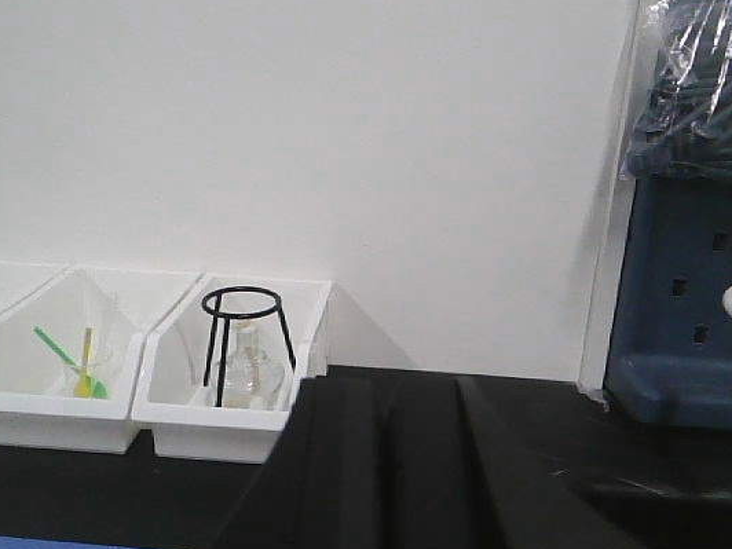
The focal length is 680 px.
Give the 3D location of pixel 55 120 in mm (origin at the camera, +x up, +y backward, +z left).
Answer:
(175, -779, 352)

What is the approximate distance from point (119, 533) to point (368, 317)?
0.370 m

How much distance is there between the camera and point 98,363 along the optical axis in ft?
2.490

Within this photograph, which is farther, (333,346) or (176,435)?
(333,346)

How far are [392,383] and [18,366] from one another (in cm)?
40.4

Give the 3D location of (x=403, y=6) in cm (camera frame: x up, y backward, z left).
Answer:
(28.5, -71.2, -4.0)

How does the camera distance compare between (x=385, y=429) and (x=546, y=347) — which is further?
(x=546, y=347)

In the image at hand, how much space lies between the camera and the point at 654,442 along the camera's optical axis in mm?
725

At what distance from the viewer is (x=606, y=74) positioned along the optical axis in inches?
28.49

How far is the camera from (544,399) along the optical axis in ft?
2.634

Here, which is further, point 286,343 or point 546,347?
point 546,347

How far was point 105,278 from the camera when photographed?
2.725 feet

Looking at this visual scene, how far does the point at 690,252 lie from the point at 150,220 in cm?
62.0

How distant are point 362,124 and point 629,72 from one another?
29.2cm

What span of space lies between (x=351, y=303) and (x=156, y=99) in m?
0.325

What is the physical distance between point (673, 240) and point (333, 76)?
417mm

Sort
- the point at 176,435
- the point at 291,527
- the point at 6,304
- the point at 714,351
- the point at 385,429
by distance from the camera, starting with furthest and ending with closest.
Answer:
the point at 714,351 → the point at 6,304 → the point at 176,435 → the point at 385,429 → the point at 291,527

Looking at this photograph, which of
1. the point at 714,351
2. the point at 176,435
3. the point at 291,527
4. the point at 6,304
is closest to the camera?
the point at 291,527

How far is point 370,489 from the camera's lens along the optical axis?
0.087 m

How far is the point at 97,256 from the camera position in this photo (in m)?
0.834

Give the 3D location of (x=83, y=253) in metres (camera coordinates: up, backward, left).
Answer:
(0.025, -0.834, 0.342)

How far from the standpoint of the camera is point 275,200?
2.608 ft

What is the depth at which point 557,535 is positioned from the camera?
73 millimetres
